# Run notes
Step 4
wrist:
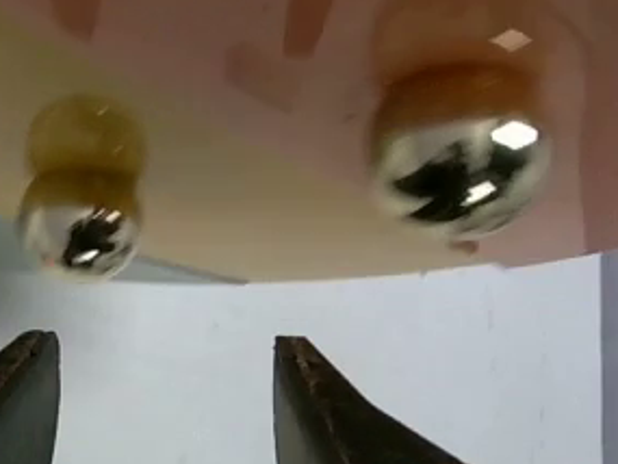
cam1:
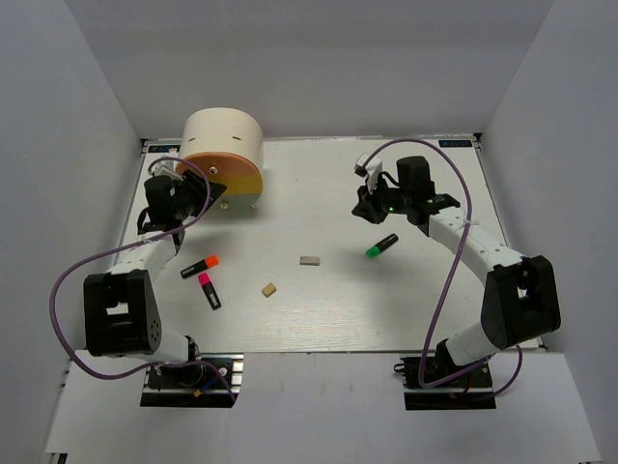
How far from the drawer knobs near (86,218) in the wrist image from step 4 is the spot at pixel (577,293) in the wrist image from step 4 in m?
0.757

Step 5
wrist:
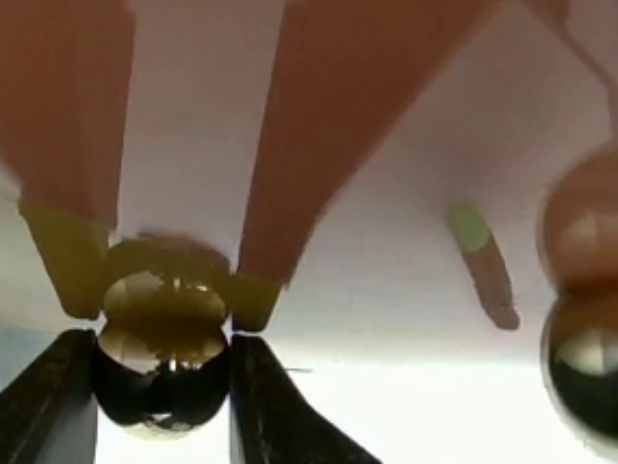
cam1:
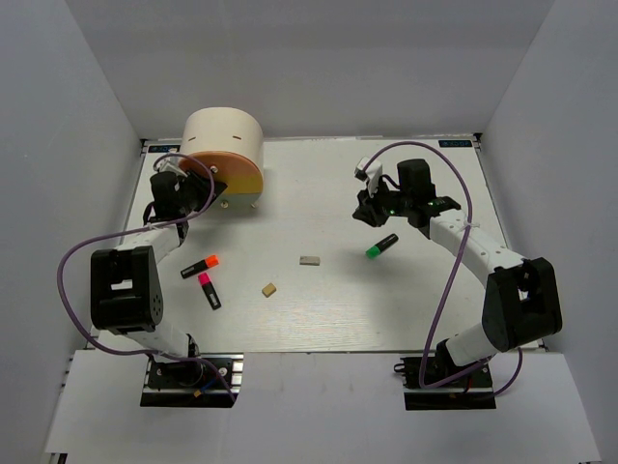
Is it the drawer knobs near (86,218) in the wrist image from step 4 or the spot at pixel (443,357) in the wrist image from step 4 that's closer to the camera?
drawer knobs near (86,218) in the wrist image from step 4

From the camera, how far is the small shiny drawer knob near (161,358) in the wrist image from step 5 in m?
0.126

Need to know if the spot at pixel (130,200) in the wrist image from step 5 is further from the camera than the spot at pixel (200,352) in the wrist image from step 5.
no

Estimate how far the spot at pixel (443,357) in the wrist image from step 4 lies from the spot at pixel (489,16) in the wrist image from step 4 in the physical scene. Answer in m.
0.508

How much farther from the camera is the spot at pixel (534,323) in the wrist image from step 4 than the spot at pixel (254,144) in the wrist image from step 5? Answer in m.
0.654

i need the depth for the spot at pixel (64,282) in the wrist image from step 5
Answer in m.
0.127

